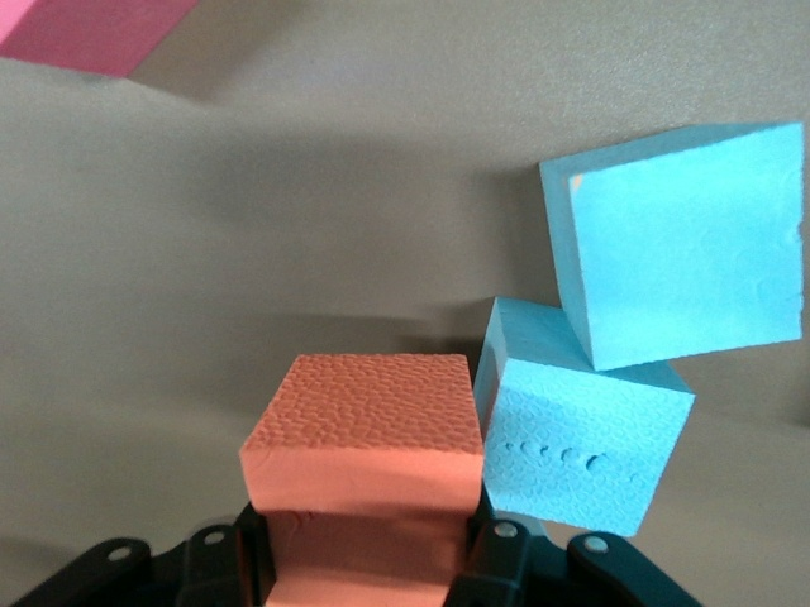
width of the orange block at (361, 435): 2 inches
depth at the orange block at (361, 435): 5 inches
